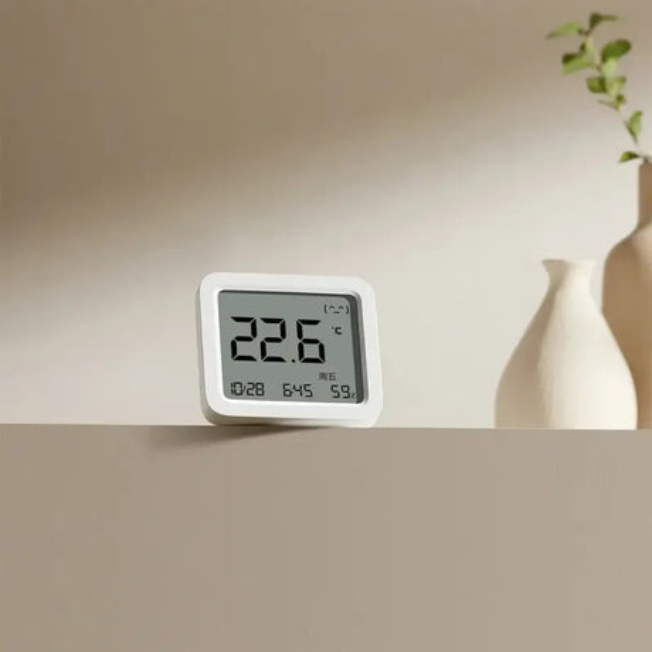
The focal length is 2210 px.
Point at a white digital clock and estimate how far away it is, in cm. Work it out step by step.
Location: (288, 349)
Edge pixels: (199, 332), (379, 367)
Apparent size = √((379 − 199)² + (367 − 332)²) = 183 px
Physical size ≈ 9.8 cm
Distance = focal length × physical size / apparent size = 2210 × 9.8 / 183 = 118.3 cm
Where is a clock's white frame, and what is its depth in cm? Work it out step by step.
Location: (287, 408)
Edge pixels: (199, 335), (380, 373)
Apparent size = √((380 − 199)² + (373 − 335)²) = 185 px
Physical size ≈ 9.8 cm
Distance = focal length × physical size / apparent size = 2210 × 9.8 / 185 = 117.1 cm
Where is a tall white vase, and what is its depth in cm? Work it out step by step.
Location: (567, 363)
Edge pixels: (563, 427), (571, 261)
Apparent size = √((571 − 563)² + (427 − 261)²) = 166 px
Physical size ≈ 9.5 cm
Distance = focal length × physical size / apparent size = 2210 × 9.5 / 166 = 126.5 cm
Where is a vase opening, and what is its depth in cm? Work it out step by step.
Location: (569, 270)
Edge pixels: (546, 270), (593, 270)
Apparent size = 593 − 546 = 47 px
Physical size ≈ 2.7 cm
Distance = focal length × physical size / apparent size = 2210 × 2.7 / 47 = 127.0 cm
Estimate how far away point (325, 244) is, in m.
1.509
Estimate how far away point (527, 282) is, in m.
1.519
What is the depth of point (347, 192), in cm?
151.5
